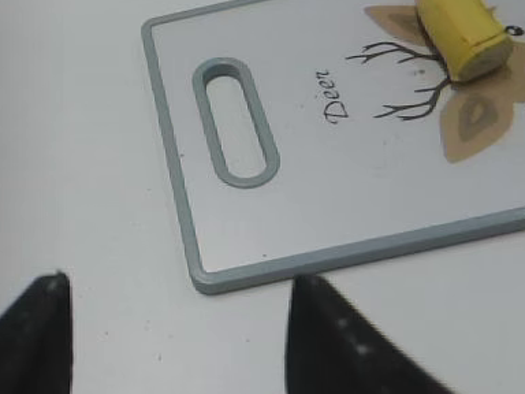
Check: the banana located at (470, 40) lies to the left of the end effector?
1. Yes
2. No
2.
remaining fingertip advance to the banana located at (470, 40)?
1. 0.55 meters
2. 0.30 meters
2.
